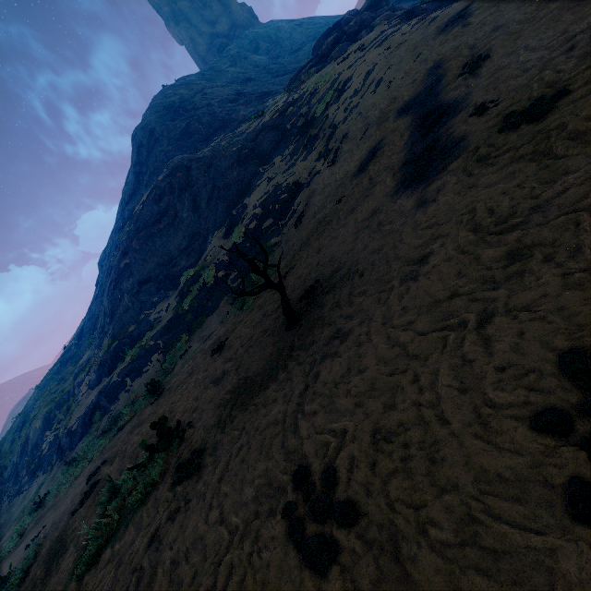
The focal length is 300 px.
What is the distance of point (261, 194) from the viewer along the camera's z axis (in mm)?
16109

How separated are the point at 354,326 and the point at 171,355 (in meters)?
13.5

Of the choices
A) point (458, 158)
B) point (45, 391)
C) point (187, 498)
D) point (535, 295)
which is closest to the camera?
point (535, 295)

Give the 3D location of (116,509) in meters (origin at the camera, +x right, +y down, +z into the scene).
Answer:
(-3.40, 4.07, 5.63)

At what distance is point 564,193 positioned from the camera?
2707 millimetres

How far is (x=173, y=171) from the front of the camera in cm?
2412

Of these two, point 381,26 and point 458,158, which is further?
point 381,26

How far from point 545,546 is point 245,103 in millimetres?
38855

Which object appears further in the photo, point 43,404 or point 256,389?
point 43,404

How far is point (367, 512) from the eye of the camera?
1977 millimetres

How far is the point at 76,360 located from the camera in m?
34.3

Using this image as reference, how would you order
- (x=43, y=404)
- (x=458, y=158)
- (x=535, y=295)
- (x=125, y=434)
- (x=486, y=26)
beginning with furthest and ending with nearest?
(x=43, y=404) > (x=125, y=434) > (x=486, y=26) > (x=458, y=158) > (x=535, y=295)

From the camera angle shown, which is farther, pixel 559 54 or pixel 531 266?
pixel 559 54

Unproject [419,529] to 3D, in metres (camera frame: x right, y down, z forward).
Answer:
(0.70, 1.32, 1.67)

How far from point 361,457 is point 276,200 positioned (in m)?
13.9

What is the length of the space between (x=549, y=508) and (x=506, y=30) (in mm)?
9844

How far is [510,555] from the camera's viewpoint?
1.35 metres

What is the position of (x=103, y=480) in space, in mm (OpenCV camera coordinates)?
(-5370, 5189, 8281)

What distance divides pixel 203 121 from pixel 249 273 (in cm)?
2730

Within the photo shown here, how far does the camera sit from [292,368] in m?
4.32

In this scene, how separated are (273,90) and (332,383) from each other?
128 feet

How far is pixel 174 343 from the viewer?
15883 mm

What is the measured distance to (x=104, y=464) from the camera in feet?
32.0
